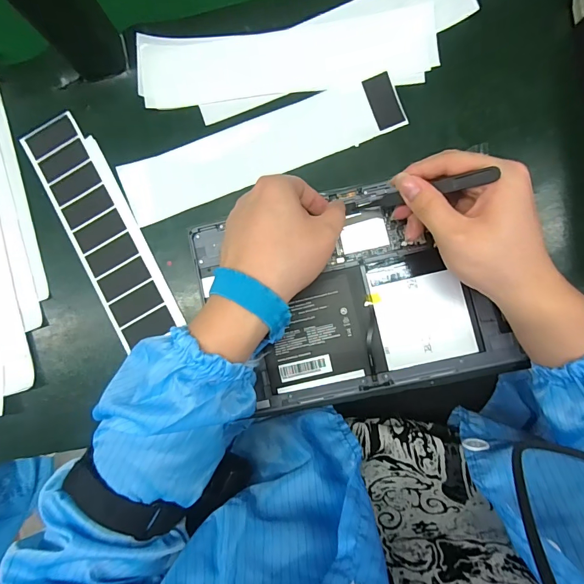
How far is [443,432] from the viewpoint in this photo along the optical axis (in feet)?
1.27

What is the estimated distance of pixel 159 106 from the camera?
0.36m

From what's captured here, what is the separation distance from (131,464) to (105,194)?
25.4 cm

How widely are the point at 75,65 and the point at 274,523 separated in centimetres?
41.3

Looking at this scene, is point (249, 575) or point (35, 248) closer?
point (249, 575)

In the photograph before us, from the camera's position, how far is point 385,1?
1.176ft

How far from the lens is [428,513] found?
27.9cm

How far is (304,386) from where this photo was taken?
315 millimetres

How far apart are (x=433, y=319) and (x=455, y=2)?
286mm

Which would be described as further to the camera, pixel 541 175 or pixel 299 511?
pixel 541 175

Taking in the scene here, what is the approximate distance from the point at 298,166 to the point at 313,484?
27.1 cm

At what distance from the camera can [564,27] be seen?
0.34 metres

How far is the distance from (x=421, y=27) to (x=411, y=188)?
0.635 ft

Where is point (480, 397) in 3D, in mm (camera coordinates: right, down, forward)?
(227, 127, 458)

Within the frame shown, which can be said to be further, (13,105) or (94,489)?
(13,105)

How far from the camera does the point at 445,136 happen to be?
0.35 metres

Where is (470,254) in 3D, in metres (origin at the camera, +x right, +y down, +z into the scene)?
(0.116, -0.025, 0.249)

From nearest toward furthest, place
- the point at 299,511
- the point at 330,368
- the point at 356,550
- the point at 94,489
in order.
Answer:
the point at 356,550 → the point at 94,489 → the point at 299,511 → the point at 330,368

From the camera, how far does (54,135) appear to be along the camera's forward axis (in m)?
0.37

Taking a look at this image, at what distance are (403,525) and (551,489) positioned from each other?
0.10 metres

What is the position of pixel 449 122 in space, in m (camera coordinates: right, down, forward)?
(0.144, -0.155, 0.347)

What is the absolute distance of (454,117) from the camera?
0.35 metres

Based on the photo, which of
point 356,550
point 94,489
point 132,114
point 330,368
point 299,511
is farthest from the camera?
point 132,114
